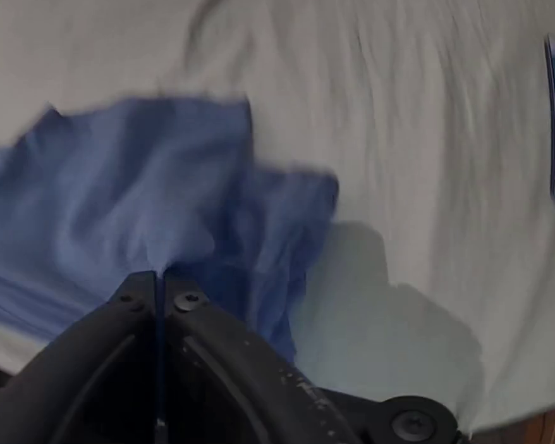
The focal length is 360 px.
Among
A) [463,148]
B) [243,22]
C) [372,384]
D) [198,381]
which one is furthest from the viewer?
[243,22]

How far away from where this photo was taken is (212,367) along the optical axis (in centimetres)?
7.5

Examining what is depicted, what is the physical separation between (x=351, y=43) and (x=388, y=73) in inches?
1.49

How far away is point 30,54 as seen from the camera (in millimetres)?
252

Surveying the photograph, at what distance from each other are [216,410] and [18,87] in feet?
1.03

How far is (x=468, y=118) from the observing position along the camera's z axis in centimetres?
24.2

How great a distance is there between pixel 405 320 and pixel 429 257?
4.1cm

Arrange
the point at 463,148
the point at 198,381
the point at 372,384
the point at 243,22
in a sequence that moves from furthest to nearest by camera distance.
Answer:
the point at 243,22, the point at 463,148, the point at 372,384, the point at 198,381

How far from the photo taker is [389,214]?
0.754ft

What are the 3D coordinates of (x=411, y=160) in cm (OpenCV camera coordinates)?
(9.2, -3.6, 23.5)

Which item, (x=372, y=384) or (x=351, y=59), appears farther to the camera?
(x=351, y=59)

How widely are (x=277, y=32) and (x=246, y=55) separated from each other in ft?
0.12

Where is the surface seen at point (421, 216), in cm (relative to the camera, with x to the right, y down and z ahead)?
(9.4, 0.1, 22.9)

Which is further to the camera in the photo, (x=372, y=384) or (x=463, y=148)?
(x=463, y=148)

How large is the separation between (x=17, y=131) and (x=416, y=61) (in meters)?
0.33

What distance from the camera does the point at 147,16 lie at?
0.857ft

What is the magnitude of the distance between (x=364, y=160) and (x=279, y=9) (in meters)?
0.14

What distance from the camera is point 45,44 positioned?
25.4cm

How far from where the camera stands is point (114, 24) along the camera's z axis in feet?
0.85

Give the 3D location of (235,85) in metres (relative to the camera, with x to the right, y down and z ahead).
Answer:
(-0.028, -0.097, 0.244)

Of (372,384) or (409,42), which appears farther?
(409,42)

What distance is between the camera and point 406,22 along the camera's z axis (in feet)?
0.85

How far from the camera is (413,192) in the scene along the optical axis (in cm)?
23.2
